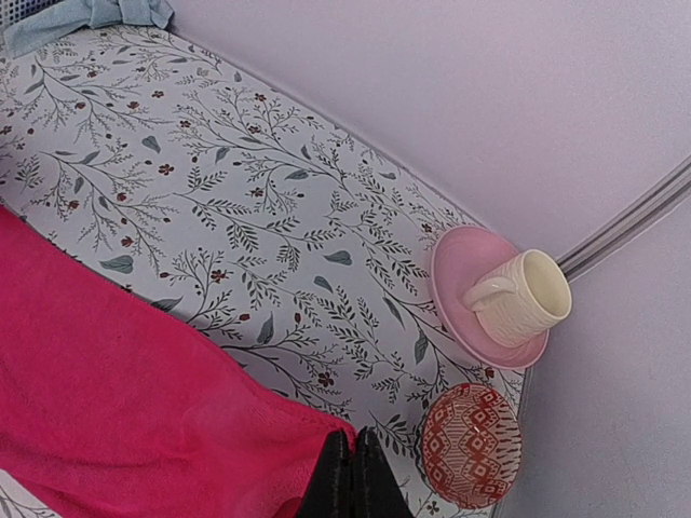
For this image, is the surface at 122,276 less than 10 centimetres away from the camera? No
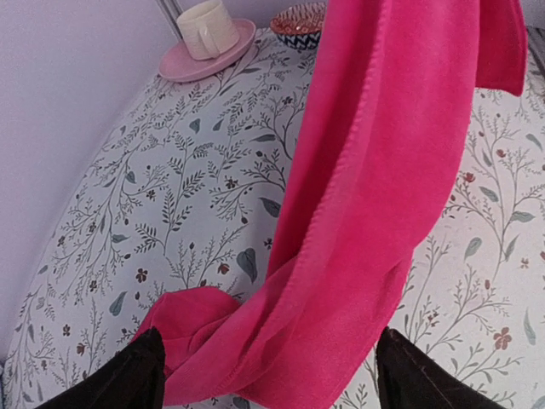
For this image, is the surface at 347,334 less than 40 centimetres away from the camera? Yes
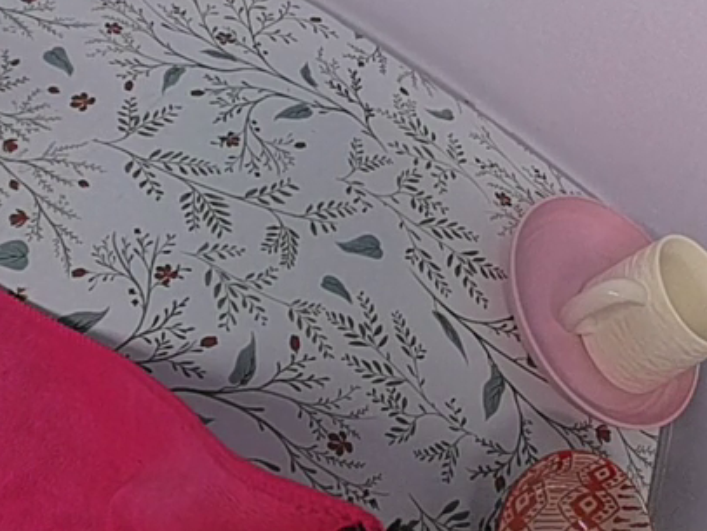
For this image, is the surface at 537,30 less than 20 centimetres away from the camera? No
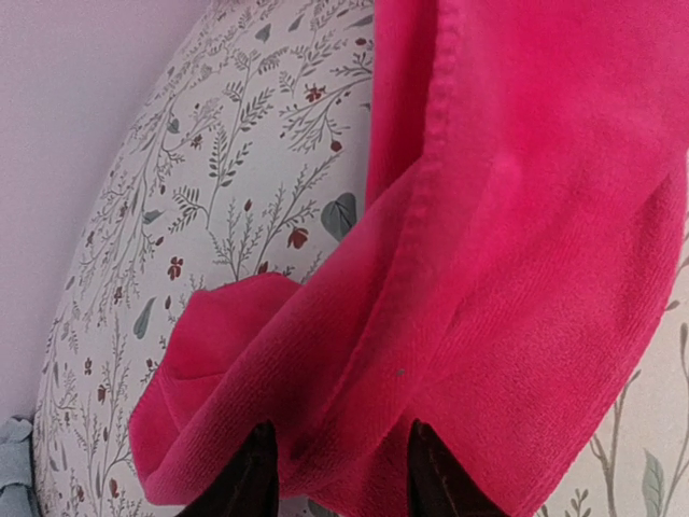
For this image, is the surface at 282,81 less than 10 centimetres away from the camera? No
